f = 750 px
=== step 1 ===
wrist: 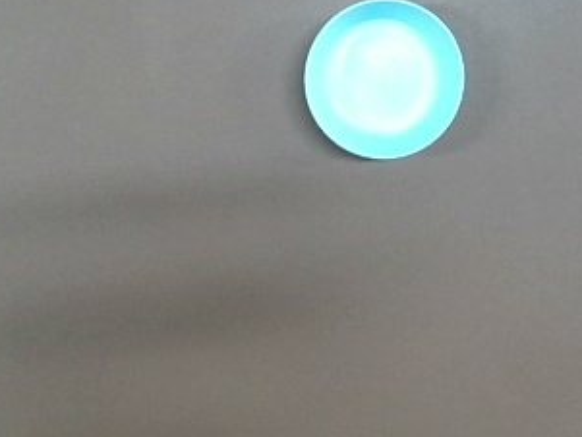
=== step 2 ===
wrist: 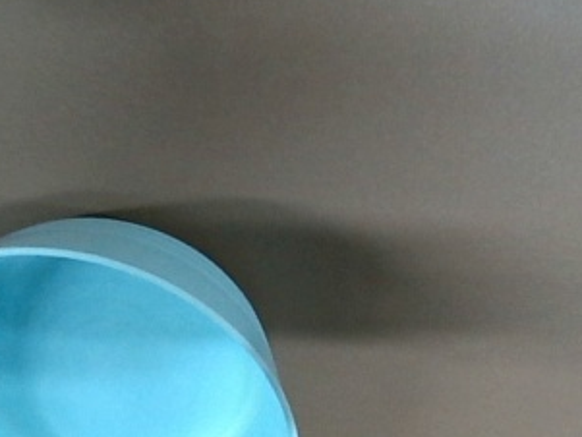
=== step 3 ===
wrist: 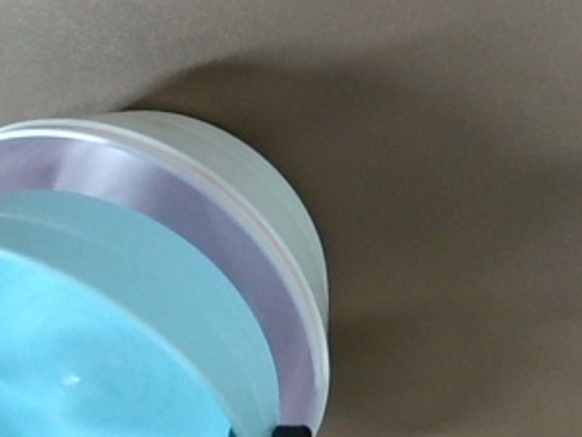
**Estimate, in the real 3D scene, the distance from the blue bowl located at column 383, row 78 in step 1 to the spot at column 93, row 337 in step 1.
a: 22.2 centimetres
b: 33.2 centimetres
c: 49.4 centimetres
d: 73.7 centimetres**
b

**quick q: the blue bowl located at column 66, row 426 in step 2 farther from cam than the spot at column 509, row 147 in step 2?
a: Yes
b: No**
a

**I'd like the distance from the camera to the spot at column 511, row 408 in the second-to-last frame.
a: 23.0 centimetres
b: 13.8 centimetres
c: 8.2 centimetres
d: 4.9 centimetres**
a

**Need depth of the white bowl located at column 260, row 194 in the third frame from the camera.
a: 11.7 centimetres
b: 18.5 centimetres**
b

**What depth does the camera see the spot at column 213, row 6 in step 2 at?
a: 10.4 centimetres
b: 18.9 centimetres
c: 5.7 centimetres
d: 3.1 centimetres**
b

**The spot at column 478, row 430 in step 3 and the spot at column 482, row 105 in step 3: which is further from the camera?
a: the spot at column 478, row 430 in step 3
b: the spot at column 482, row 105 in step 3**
a

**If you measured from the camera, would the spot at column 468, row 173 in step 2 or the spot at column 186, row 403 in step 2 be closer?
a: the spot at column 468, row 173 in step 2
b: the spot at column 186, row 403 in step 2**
a

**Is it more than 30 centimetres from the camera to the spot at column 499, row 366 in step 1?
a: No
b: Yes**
b

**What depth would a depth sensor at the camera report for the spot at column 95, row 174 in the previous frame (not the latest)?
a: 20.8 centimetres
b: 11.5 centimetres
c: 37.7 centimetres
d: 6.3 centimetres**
a

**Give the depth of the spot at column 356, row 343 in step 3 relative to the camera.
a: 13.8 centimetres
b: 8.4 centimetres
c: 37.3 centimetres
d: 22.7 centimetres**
d

